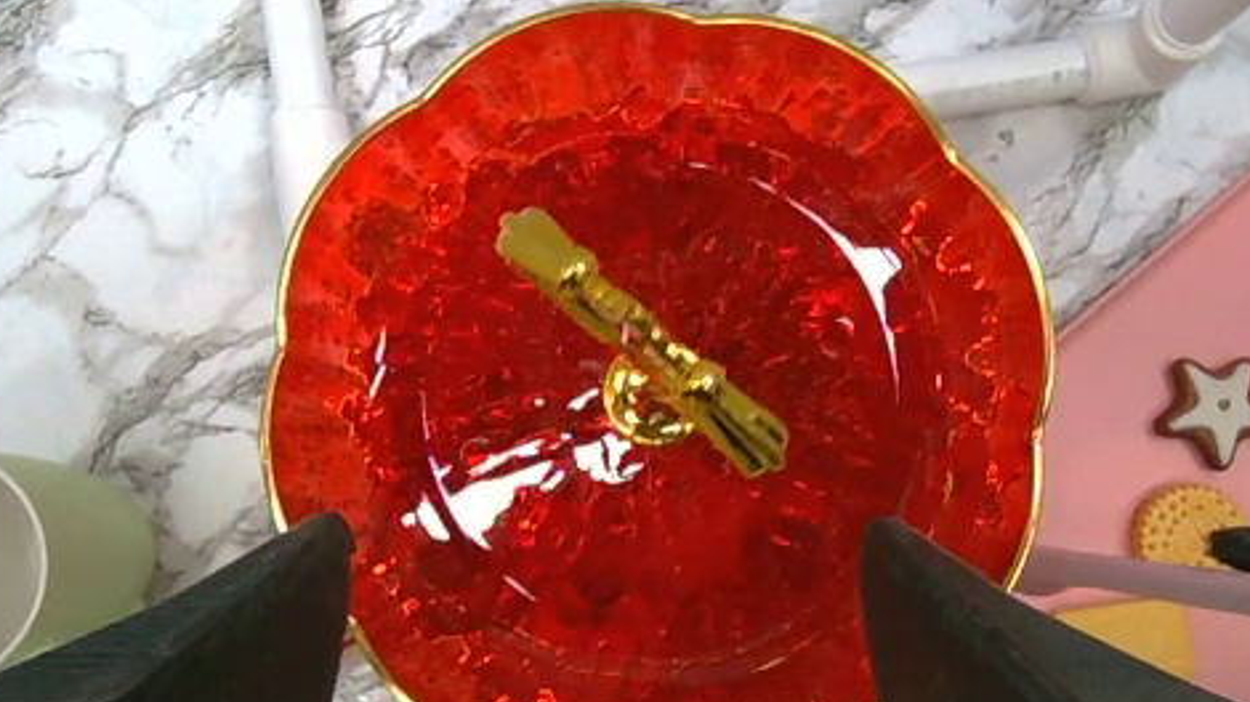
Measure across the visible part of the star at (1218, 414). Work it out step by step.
Real size ≈ 4.2 cm
Edge pixels: (1217, 372), (1221, 470)
Size in the image = √((1221 - 1217)² + (470 - 372)²) = 98 px
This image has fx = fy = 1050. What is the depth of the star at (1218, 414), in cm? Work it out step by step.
Depth = focal length × real size / size in the image = 1050 × 4.2 / 98 = 45.0 cm
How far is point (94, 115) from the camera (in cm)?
47.6
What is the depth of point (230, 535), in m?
0.46
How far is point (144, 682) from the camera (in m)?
0.09
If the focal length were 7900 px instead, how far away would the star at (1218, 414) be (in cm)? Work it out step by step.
Depth = focal length × real size / size in the image = 7900 × 4.2 / 98 = 338.6 cm
